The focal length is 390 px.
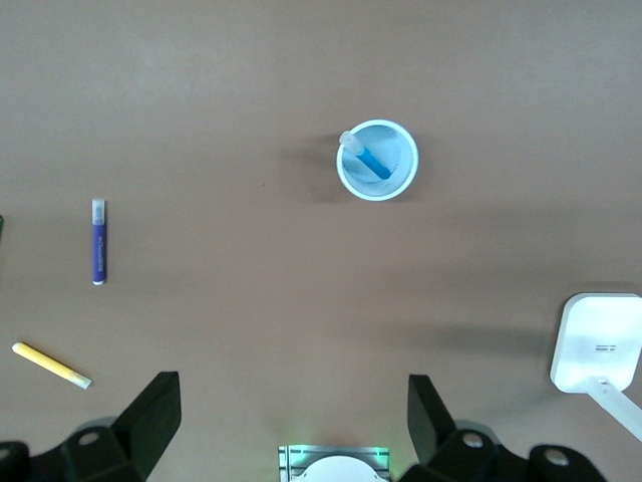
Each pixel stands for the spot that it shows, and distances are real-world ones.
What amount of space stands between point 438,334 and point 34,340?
0.657 meters

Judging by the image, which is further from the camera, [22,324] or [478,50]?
[22,324]

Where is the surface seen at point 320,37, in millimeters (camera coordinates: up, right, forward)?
(258, -4, 486)

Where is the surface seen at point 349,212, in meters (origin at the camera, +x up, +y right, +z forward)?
(0.043, 0.037, 0.552)

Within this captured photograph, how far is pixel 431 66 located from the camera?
19.34 inches

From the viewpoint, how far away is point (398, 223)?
0.554m

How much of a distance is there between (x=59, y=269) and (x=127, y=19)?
14.84 inches

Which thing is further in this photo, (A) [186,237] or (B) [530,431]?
(B) [530,431]

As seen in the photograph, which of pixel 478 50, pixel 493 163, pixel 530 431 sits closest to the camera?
pixel 478 50

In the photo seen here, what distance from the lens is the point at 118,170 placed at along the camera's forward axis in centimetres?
54.5

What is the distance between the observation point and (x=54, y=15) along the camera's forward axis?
48.9cm

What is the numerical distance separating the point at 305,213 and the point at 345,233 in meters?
0.064

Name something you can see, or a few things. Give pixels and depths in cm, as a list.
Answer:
- blue cup (401, 165): 51.1 cm

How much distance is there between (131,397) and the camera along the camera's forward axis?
660 millimetres

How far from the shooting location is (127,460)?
0.107 metres

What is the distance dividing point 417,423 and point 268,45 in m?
0.486

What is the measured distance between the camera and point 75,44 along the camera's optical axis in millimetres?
498

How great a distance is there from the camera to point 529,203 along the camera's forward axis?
538mm
